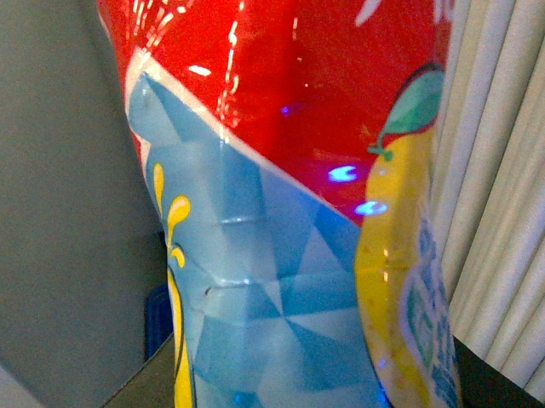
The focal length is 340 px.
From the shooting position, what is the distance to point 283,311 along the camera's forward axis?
0.233 ft

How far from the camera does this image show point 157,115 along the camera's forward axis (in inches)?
2.83

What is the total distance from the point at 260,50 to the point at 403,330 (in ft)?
0.219

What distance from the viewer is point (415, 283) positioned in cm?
7.8

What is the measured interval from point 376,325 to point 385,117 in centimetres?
4.4

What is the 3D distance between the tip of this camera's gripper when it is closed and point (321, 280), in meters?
0.030

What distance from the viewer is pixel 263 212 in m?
0.070

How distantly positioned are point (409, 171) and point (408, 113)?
0.040 ft

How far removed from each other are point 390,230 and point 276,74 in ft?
0.131

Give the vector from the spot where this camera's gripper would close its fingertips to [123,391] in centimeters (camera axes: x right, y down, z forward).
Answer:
(-3.4, 0.9, -4.2)

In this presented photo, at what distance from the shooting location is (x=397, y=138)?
0.232 feet

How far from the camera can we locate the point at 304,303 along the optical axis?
70mm

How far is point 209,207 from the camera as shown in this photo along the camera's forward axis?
70 mm

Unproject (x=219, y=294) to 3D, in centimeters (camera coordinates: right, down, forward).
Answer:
(-1.1, 1.8, 7.0)

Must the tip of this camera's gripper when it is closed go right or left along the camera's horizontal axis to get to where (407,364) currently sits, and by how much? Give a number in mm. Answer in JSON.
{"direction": "right", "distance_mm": 23}

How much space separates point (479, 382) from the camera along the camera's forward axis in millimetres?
64

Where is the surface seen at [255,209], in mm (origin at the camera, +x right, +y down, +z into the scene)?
(-4, 0, 70)

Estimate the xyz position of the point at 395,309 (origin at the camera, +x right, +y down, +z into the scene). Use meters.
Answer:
(0.027, 0.022, 0.073)

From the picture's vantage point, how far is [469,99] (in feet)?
1.077

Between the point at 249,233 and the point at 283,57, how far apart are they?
0.036 metres
